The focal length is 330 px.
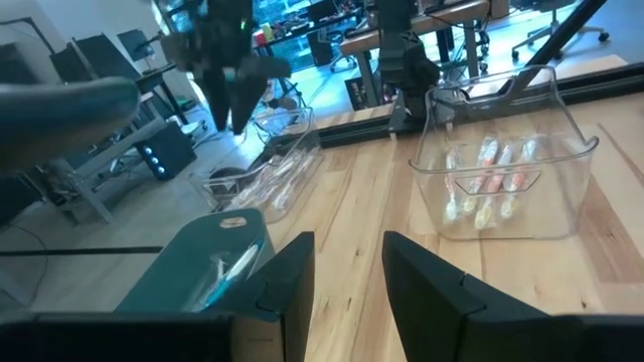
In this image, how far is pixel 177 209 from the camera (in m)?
2.858

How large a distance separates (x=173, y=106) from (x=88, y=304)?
2.912 m

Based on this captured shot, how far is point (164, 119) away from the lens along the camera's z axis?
372.0cm

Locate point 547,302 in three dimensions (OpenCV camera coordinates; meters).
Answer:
(0.202, 0.106, 0.291)

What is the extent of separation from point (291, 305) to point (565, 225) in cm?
37.5

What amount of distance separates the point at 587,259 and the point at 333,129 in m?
0.552

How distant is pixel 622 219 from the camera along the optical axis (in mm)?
334

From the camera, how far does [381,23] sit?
0.571 m

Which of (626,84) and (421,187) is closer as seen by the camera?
(421,187)

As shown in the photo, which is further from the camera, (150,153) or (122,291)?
(150,153)

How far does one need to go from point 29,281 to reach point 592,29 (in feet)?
16.732

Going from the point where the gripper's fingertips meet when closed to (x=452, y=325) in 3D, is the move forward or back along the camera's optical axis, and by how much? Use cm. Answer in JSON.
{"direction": "back", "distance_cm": 4.7}

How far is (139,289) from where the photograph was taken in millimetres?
409

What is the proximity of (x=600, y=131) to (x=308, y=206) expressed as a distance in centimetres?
45.0

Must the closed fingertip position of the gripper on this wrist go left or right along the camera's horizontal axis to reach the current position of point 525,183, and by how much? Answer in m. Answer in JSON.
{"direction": "right", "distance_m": 0.186}

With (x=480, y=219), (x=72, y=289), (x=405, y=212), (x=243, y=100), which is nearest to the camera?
(x=480, y=219)

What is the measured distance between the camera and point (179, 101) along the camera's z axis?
4.365 metres

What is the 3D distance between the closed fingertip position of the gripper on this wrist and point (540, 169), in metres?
0.274

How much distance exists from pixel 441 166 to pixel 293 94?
10.747 feet

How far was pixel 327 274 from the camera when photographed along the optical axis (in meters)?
0.416

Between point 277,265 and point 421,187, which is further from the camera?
point 421,187

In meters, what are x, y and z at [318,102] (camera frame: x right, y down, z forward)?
(-0.064, -0.948, 3.763)

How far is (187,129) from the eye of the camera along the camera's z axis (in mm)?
4287

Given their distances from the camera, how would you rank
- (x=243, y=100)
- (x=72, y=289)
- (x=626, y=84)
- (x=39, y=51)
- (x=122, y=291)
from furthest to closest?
1. (x=39, y=51)
2. (x=72, y=289)
3. (x=122, y=291)
4. (x=626, y=84)
5. (x=243, y=100)

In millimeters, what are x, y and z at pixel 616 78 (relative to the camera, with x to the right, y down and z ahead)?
(483, -174, 534)

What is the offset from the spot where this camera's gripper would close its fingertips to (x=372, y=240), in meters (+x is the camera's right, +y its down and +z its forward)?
(0.055, 0.057, 0.328)

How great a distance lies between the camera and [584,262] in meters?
0.309
